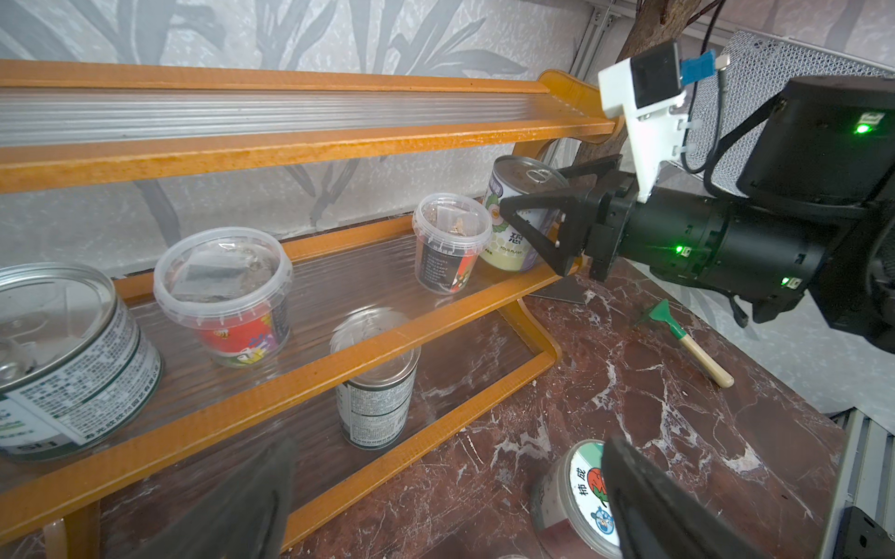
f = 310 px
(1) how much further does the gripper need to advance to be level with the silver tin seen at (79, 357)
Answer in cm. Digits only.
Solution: 5.3
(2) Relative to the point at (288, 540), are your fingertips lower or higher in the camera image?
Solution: higher
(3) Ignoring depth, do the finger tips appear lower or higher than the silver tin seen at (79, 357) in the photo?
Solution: lower
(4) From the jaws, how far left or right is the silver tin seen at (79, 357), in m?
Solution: left: 0.172
